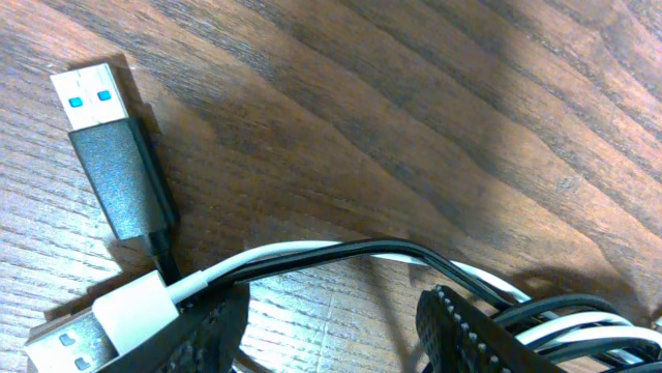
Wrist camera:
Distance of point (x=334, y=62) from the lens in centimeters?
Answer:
about 8.6 cm
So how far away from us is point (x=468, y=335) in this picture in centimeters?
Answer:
about 6.9 cm
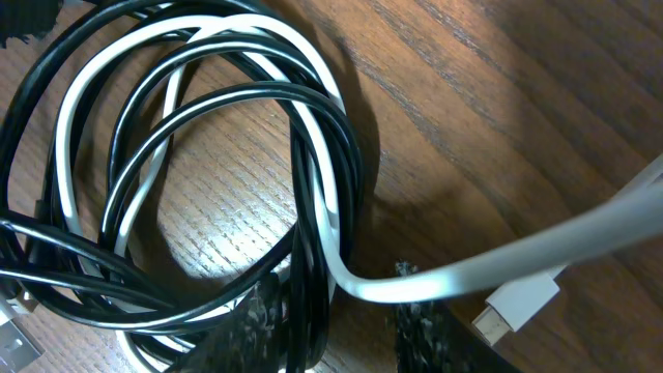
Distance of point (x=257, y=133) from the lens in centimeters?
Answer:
about 10.2 cm
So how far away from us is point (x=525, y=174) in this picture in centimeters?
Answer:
about 9.1 cm
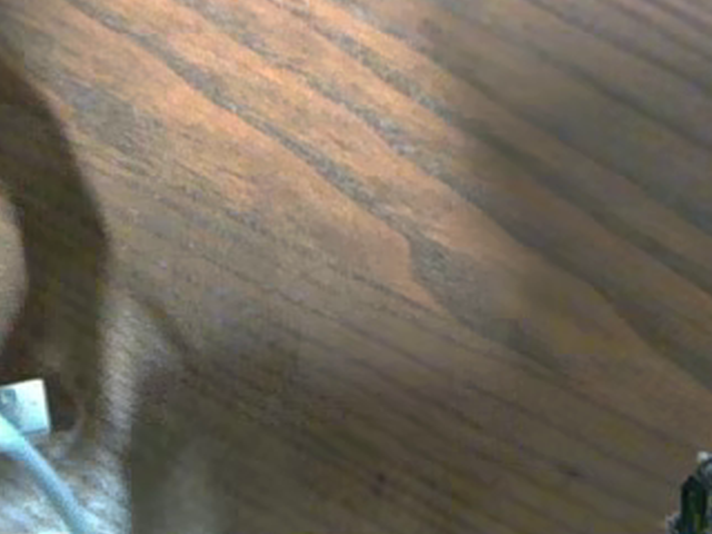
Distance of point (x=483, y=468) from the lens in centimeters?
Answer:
about 14.4 cm
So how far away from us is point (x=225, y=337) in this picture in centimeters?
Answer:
about 14.4 cm
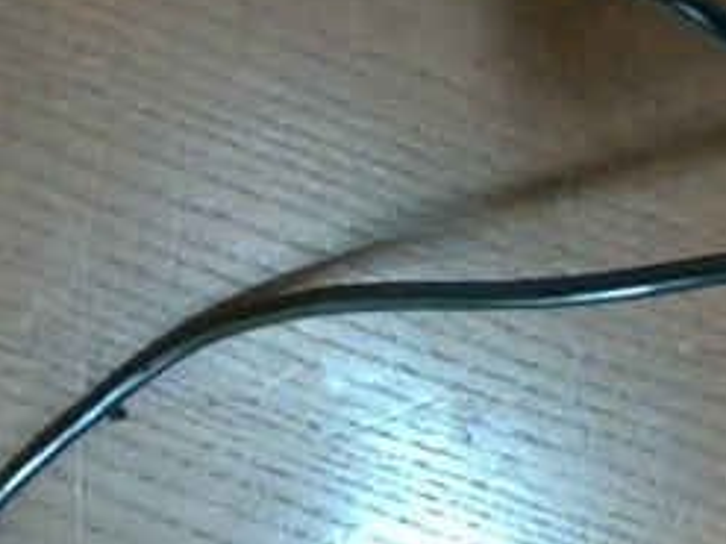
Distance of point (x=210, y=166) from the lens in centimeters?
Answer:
about 16.4 cm
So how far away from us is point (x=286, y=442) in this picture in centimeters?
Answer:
about 17.6 cm
